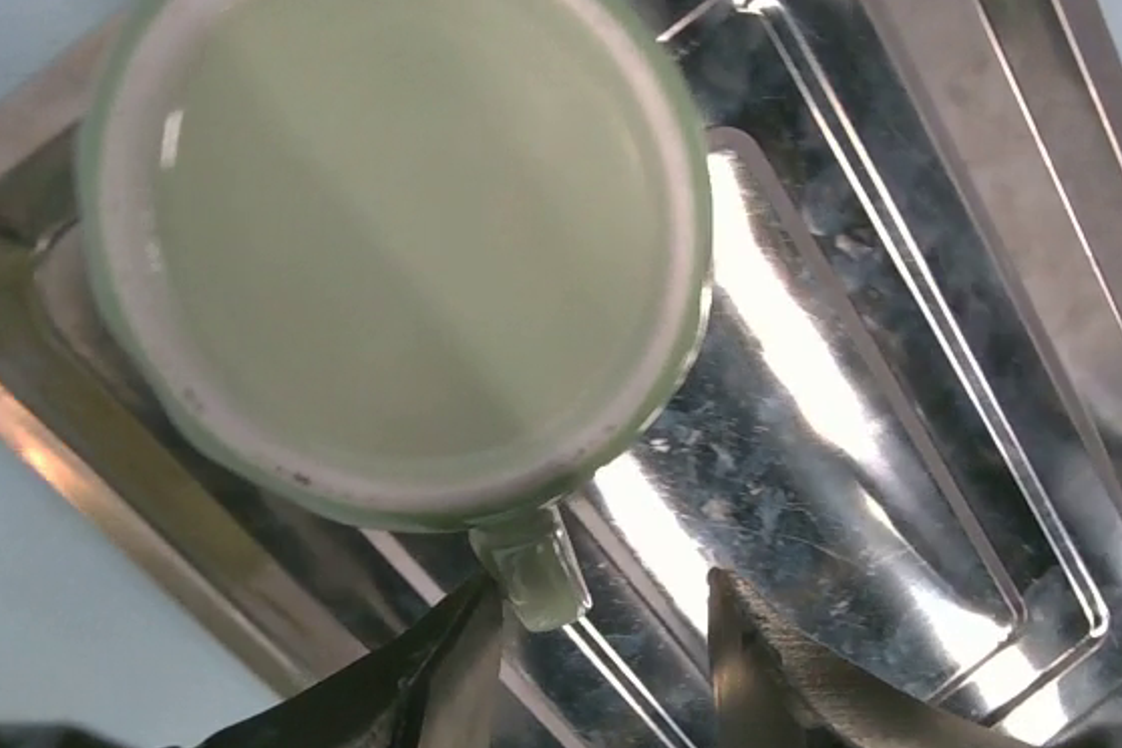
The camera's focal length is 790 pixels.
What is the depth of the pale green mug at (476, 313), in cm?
9.8
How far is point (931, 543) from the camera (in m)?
0.231
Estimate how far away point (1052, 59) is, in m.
0.194
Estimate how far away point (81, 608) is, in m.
0.187
